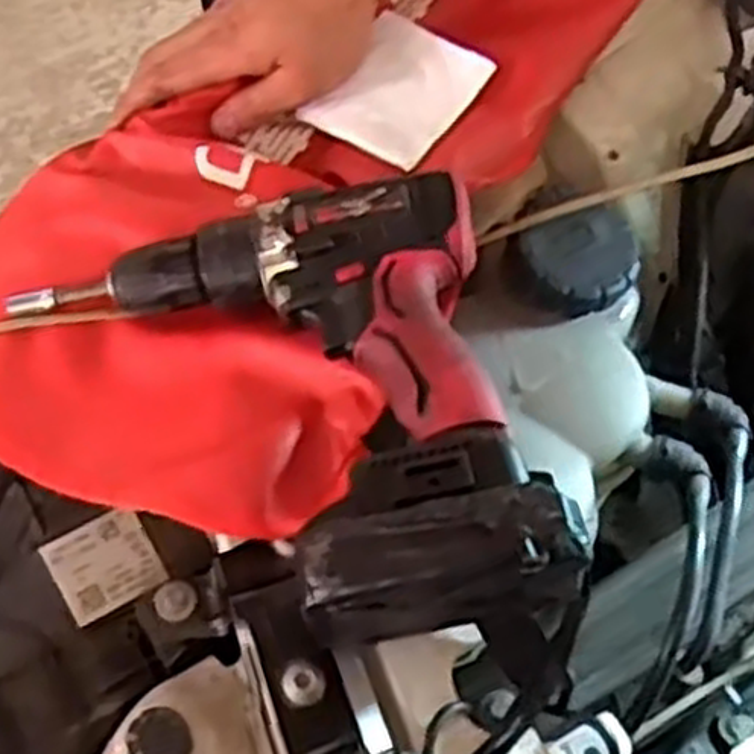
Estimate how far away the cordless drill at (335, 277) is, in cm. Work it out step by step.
Opposite edges: (327, 190), (492, 646)
True size ≈ 22.1 cm
Size in pixels = √((492 - 327)² + (646 - 190)²) = 485 px
Focal length ≈ 1100 px
Depth = focal length · true size / size in pixels = 1100 · 22.1 / 485 = 50.1 cm
